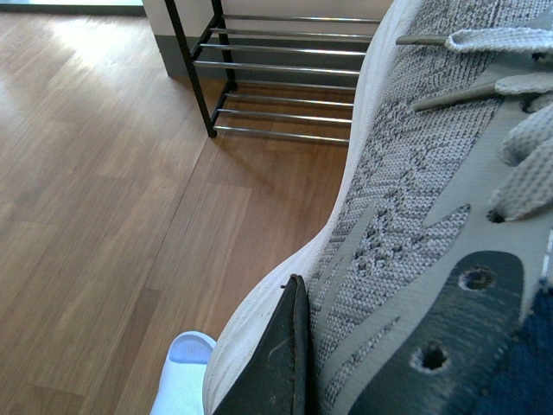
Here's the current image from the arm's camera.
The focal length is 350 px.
- Tell me how far into the scene the surface at [41, 67] sits, measured from the camera. Give it in inches.
= 44
- How far is it from the surface at [28, 303] over to the surface at [41, 67]? Give it in inches.
= 33
- Which of the surface at [497, 182] or the surface at [28, 303] is the shorter distance from the camera?
= surface at [497, 182]
- Which is nearer in depth, the surface at [301, 290] or the surface at [326, 150]?
= surface at [301, 290]
- Which is farther out, the surface at [187, 174] or the surface at [60, 42]?
= surface at [60, 42]
